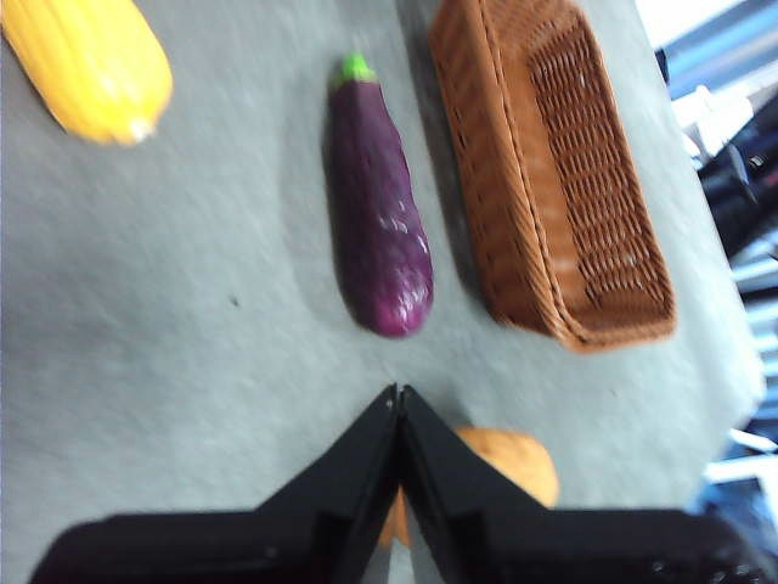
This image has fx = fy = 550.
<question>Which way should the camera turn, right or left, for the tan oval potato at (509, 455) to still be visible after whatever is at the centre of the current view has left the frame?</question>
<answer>right</answer>
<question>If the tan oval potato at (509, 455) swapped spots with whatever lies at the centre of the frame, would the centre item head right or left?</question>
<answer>right</answer>
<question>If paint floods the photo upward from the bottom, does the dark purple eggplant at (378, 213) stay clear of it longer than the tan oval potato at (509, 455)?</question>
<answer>yes</answer>
